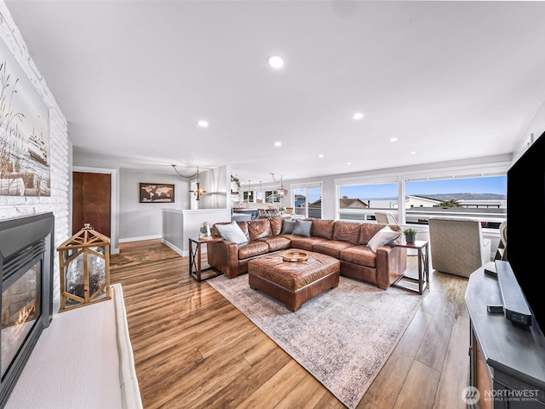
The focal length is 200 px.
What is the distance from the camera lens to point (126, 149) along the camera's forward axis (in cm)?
408

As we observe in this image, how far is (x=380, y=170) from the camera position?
618cm

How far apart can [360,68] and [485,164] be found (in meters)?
4.95

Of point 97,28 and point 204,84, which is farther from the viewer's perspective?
point 204,84

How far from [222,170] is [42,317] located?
4.82 m

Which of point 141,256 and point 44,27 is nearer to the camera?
point 44,27

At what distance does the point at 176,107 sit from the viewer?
2313mm

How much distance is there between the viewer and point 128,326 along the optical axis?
6.78 feet

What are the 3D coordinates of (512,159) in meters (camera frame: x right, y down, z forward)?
(4.88, -0.92, 4.08)

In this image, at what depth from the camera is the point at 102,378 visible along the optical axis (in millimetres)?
1211

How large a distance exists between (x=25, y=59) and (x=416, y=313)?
4.15 m

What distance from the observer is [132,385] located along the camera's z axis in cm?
119

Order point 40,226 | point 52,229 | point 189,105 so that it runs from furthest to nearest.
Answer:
point 189,105, point 52,229, point 40,226

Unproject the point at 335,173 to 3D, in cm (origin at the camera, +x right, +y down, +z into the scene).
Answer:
(219, -110, 705)

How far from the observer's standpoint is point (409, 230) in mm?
3105

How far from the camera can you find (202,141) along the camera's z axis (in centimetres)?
362

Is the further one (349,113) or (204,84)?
(349,113)

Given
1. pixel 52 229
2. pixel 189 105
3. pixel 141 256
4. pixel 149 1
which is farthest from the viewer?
pixel 141 256

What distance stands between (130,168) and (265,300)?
6.09m

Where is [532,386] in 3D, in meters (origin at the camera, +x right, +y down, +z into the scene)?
(0.87, 0.61, 0.67)

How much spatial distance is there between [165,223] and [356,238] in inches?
204

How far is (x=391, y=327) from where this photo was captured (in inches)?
80.5

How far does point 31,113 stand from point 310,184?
7.56m
